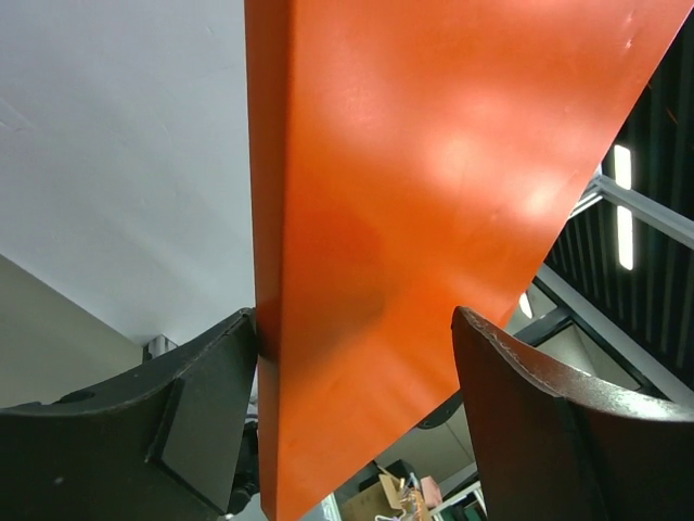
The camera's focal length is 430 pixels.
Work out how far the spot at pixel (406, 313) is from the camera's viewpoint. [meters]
0.172
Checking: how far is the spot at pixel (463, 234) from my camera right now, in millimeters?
167
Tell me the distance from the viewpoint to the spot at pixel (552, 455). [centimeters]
7.1
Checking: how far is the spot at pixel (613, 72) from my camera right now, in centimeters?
17.5
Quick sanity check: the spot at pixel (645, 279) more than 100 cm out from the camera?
yes
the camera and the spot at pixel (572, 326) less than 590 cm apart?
yes
